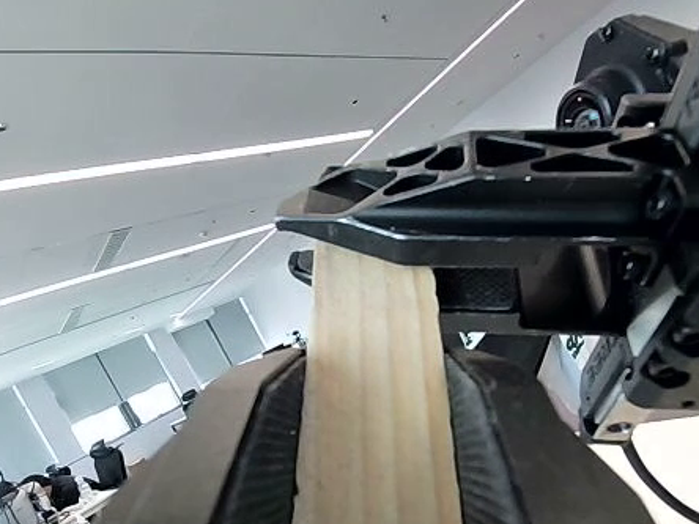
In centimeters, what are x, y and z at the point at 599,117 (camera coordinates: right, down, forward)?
(10.4, -5.9, 20.5)

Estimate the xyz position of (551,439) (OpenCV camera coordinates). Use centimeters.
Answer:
(2.7, 2.4, 6.1)

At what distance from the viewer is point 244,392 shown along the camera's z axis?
0.073 meters

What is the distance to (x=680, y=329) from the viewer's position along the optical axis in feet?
0.343

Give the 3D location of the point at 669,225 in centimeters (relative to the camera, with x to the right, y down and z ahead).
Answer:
(7.2, -0.8, 10.7)

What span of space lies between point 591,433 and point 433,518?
9.4cm

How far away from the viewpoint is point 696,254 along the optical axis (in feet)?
0.338

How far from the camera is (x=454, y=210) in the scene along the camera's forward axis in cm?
10.4

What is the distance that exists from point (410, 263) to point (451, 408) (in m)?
0.034

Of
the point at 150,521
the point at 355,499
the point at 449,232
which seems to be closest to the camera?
the point at 150,521

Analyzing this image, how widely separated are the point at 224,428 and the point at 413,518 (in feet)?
0.116

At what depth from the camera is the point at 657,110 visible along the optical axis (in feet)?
0.434

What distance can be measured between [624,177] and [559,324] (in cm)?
4.2

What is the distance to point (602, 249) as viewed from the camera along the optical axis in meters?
0.128

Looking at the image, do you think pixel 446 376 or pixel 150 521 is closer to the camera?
pixel 150 521

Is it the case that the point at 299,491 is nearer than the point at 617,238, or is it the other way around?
the point at 299,491

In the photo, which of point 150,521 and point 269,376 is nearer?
point 150,521

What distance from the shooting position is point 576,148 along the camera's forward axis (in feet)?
0.369

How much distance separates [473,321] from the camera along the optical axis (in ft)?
0.447

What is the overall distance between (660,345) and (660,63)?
128 millimetres

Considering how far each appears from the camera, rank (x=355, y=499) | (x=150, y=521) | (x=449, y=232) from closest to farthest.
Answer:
1. (x=150, y=521)
2. (x=355, y=499)
3. (x=449, y=232)

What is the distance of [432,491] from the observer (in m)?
0.076
